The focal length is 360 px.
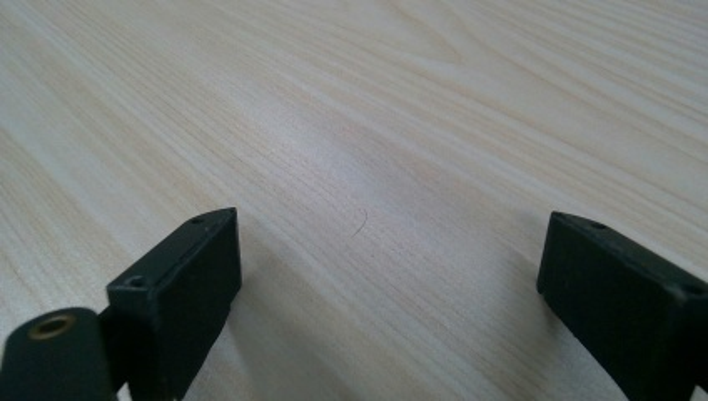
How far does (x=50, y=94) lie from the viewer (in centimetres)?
13.7

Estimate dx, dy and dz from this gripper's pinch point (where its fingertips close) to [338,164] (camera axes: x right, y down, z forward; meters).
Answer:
(-0.014, -0.018, 0.009)

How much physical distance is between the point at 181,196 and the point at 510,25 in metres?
0.15

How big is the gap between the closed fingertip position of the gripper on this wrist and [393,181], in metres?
0.01

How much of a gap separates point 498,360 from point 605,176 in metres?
0.07

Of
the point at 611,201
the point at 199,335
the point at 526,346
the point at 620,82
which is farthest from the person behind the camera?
the point at 620,82

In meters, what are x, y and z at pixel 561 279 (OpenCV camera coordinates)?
(0.046, 0.018, 0.080)

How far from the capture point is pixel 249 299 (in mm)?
101

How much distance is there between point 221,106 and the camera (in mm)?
134

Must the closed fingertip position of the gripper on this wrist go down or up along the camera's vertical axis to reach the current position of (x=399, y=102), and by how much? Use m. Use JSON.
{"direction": "up", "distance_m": 0.043}

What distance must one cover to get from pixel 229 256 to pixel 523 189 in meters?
0.09

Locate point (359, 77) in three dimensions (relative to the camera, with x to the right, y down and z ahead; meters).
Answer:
(0.002, -0.047, 0.141)

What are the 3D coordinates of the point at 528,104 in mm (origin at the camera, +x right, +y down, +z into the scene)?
(65, -36, 134)

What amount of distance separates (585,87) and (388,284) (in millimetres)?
110

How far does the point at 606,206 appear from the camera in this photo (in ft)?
0.38

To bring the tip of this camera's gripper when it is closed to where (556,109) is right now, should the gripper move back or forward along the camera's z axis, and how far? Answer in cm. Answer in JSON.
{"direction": "forward", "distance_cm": 2.1}

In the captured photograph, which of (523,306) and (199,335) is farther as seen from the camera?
(523,306)

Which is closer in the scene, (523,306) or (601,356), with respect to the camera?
(601,356)

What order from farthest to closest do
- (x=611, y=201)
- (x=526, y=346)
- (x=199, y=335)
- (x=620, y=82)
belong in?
(x=620, y=82) → (x=611, y=201) → (x=526, y=346) → (x=199, y=335)

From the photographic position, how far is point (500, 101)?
0.443ft

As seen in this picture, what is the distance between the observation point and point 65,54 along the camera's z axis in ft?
0.48

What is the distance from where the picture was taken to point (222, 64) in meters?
0.14

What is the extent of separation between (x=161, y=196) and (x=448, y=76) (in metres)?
0.11

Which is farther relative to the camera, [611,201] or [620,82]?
[620,82]

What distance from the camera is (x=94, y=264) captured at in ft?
0.34

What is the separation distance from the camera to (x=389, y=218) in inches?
4.42

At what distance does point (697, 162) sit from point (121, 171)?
0.19 meters
